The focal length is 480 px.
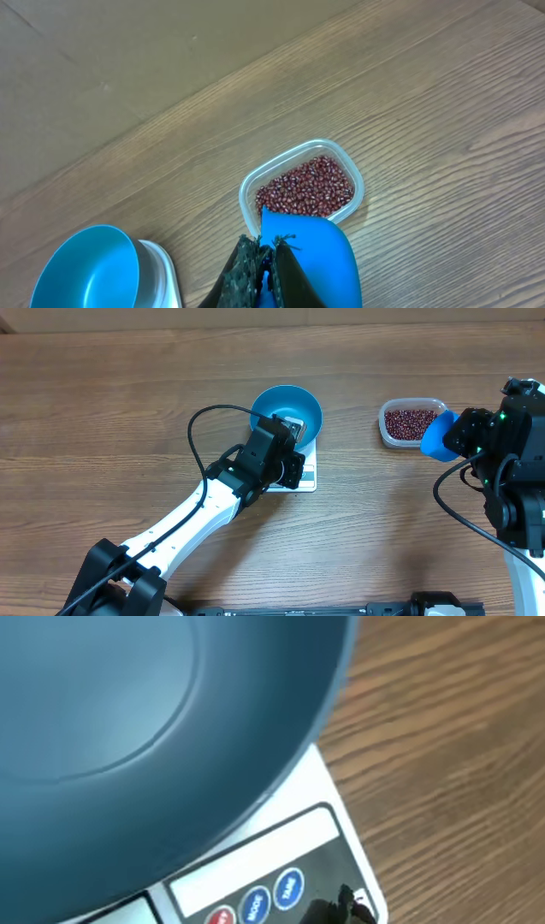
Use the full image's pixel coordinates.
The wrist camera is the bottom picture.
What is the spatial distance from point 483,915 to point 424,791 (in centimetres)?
6.6

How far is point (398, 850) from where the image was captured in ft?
0.714

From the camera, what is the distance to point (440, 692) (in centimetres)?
23.6

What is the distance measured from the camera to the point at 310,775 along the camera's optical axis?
0.193 m

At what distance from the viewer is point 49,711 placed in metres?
0.163

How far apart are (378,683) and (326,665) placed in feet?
0.393

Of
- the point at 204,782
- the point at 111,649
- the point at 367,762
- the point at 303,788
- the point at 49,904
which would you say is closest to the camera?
the point at 49,904

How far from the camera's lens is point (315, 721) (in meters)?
0.111

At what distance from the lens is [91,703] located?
165 mm

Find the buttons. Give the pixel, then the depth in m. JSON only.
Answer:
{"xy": [254, 906], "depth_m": 0.184}

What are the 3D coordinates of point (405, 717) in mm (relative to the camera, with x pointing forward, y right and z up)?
(230, 66, 26)

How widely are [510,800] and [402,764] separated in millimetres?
63

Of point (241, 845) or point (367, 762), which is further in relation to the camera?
point (367, 762)

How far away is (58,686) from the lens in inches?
6.48

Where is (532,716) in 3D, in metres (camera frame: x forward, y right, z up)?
(0.244, 0.142, 0.029)

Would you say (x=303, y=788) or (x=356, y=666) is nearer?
(x=303, y=788)

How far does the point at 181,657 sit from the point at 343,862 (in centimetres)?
9.9

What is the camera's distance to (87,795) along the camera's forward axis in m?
0.154
